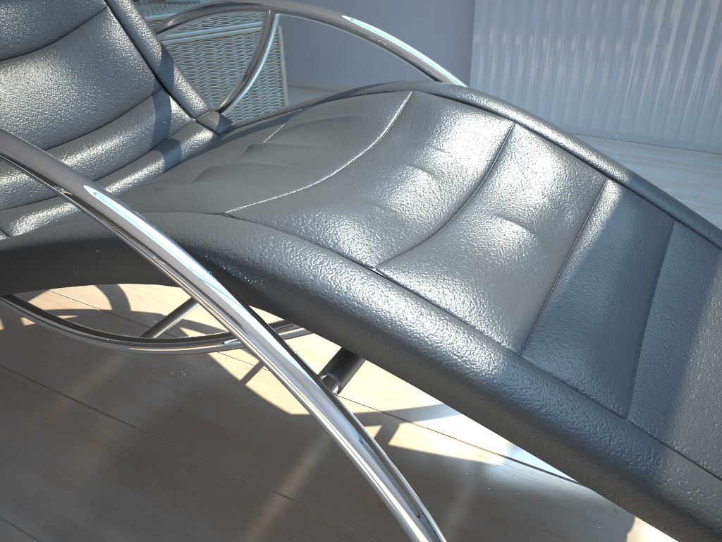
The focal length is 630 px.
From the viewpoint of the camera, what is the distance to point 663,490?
597mm

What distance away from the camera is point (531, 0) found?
231 centimetres

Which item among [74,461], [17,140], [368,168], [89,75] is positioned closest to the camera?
[17,140]

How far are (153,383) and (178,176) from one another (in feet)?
1.47

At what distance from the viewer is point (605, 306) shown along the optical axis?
80 centimetres

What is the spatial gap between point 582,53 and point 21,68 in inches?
74.1

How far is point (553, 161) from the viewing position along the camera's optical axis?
102cm

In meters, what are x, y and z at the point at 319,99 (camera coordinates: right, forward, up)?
(-0.08, 1.28, 0.35)

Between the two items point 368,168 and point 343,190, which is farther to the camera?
point 368,168

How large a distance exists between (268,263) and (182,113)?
90cm

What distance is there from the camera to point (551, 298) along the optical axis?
802 mm

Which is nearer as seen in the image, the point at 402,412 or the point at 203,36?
the point at 402,412

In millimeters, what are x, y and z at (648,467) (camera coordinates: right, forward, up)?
(278, 605, -190)

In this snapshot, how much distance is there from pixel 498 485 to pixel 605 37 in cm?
181

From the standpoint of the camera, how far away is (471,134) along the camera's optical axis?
1.03 meters

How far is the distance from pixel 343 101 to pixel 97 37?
0.59 m

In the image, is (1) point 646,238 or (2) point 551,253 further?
(1) point 646,238

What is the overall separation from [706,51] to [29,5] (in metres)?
2.05

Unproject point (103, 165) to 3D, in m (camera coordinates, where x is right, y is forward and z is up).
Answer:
(-0.53, 1.28, 0.21)

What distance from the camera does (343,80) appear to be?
2.99 meters

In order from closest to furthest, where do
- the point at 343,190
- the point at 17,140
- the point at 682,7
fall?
1. the point at 17,140
2. the point at 343,190
3. the point at 682,7

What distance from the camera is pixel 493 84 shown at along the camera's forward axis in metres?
2.53

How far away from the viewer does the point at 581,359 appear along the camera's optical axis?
27.1 inches
